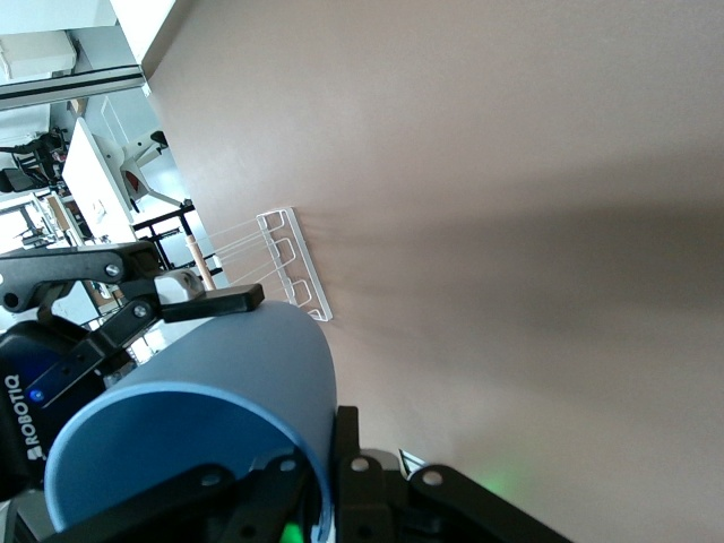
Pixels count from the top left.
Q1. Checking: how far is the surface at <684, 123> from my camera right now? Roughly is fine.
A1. It's 12 in away.

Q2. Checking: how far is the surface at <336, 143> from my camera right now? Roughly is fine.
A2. It's 24 in away.

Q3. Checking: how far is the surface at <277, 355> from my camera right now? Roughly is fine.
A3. It's 5 in away.

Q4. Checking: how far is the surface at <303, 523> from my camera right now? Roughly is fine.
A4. It's 5 in away.

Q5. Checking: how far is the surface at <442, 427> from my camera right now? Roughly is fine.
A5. It's 28 in away.

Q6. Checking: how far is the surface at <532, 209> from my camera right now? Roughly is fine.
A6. It's 17 in away.

